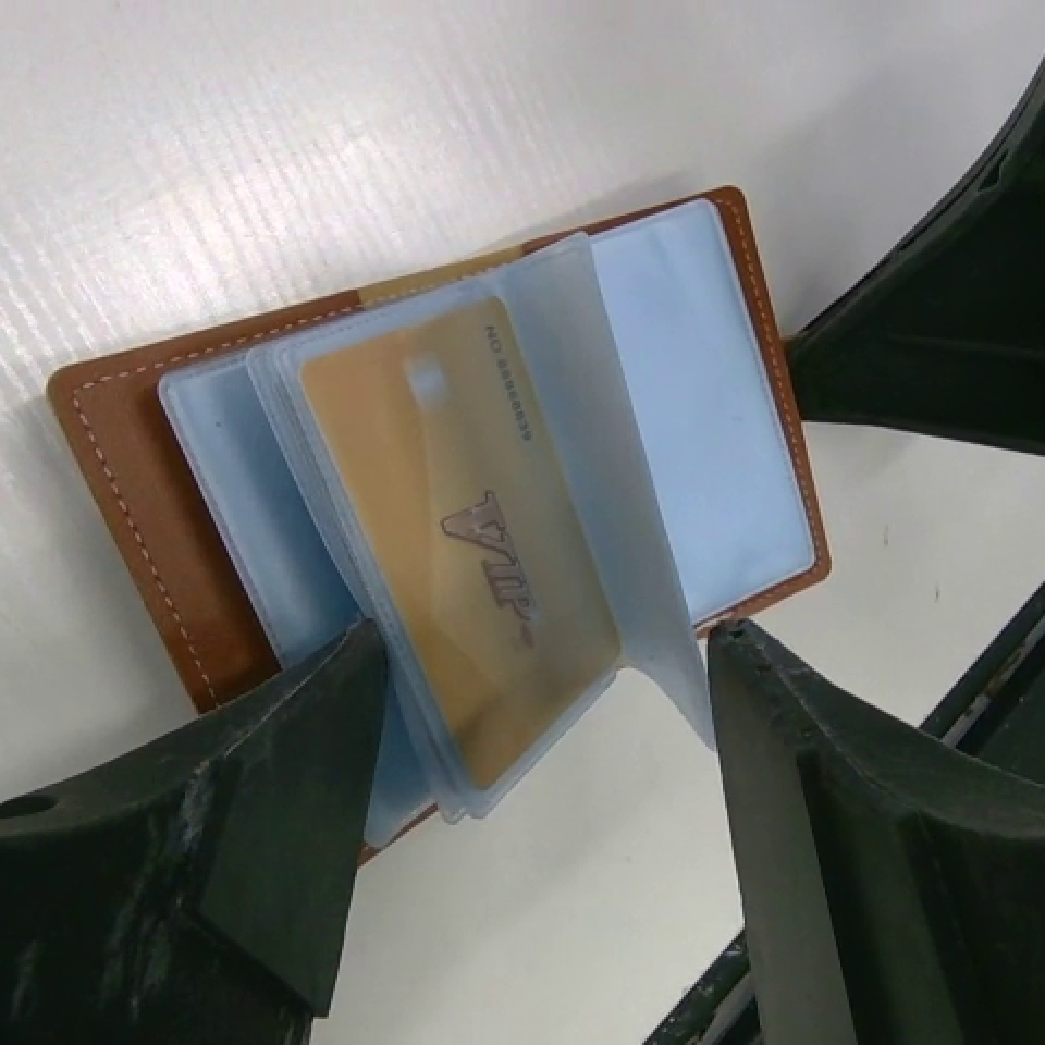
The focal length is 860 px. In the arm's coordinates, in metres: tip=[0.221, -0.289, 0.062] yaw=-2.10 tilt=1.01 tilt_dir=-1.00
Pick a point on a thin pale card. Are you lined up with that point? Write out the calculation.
Thin pale card: pixel (425, 412)
Spot straight below the gripper: (504, 630)
Offset right in the picture: about -0.016 m
Offset up in the picture: about 0.041 m
Picture right, in the arm's axes = (cos(yaw), sin(yaw)) = (cos(-2.10), sin(-2.10)) = (-0.505, -0.863)
Picture up, in the arm's axes = (-sin(yaw), cos(yaw)) = (0.863, -0.505)
Move = offset right * picture right + offset up * picture up = -0.016 * (-0.505, -0.863) + 0.041 * (0.863, -0.505) = (0.043, -0.007) m
Target = tip + move = (0.221, -0.289) + (0.043, -0.007) = (0.264, -0.296) m
Length of the move = sqrt(0.043^2 + (-0.007)^2) = 0.044 m
Lined up (within 0.02 m)? 0.044 >= 0.02, so no
